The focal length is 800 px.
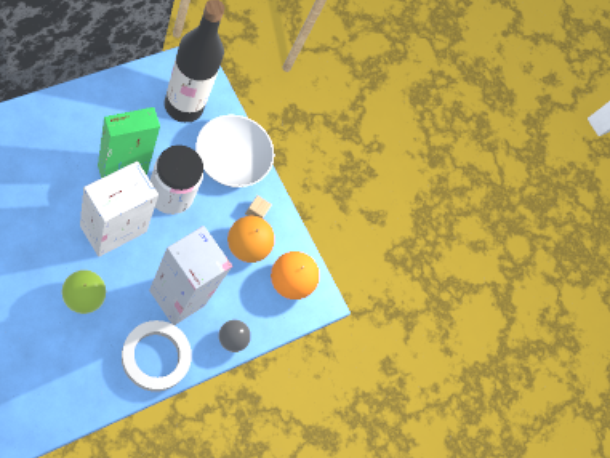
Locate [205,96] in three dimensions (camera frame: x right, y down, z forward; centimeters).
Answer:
(-17.7, -23.4, 140.6)

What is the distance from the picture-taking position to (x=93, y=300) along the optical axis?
4.083 feet

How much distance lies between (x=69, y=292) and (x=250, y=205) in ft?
1.18

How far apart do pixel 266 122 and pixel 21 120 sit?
1.27 meters

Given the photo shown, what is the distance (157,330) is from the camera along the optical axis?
4.242 ft

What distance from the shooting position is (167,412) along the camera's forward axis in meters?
2.16

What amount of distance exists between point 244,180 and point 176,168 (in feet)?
0.59

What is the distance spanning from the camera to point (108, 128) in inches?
47.99

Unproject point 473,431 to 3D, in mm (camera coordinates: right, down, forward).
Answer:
(485, 593, 2415)

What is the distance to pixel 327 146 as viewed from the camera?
8.578 feet

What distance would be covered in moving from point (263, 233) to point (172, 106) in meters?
0.30

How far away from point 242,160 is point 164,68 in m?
0.24

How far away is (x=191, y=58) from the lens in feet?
4.24

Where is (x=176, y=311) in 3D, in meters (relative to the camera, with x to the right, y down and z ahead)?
(-0.206, 0.132, 1.264)

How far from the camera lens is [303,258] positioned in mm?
1362

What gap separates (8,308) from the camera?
4.117 feet

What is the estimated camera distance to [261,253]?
4.462 ft
